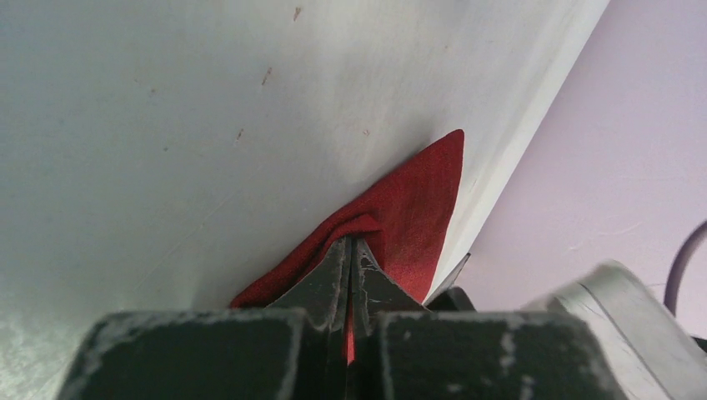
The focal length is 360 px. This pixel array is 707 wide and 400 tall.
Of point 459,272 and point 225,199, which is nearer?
point 225,199

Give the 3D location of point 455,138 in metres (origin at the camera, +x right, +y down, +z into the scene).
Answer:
(0.053, -0.034, 0.190)

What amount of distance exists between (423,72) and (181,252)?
0.362ft

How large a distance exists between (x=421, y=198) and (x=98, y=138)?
0.15 m

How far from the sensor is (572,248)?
68.4cm

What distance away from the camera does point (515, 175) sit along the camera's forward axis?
0.70 m

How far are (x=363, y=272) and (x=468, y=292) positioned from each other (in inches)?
32.32

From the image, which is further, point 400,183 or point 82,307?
point 400,183

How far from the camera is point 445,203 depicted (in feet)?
0.70

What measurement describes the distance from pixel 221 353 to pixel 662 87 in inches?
28.37

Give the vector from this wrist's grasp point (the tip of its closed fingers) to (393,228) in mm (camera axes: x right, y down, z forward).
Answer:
(21, -4, 36)

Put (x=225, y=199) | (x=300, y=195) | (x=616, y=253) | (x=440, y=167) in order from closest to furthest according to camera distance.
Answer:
(x=225, y=199) → (x=300, y=195) → (x=440, y=167) → (x=616, y=253)

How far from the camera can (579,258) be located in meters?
0.68

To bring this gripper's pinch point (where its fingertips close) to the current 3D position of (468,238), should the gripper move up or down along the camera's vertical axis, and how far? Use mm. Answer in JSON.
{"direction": "down", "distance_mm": 46}

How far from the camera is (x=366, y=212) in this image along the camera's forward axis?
16.0 centimetres

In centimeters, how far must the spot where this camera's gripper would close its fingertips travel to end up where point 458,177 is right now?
9.3

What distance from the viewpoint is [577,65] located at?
588 mm

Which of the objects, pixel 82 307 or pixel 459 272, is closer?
pixel 82 307

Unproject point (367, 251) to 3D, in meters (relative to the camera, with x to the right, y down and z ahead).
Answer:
(0.004, 0.017, 0.122)

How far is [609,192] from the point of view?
2.033 feet

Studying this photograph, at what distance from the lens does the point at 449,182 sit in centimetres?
20.5

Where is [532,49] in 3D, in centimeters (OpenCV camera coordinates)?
(13.7, -11.8, 27.6)

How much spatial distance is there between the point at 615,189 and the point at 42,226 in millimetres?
748

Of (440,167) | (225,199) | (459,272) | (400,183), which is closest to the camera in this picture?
(225,199)

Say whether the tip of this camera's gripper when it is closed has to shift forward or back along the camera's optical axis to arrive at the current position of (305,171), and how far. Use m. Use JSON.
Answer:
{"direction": "back", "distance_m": 0.037}

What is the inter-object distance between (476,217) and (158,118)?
55.5 cm

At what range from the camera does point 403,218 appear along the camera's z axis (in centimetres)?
18.7
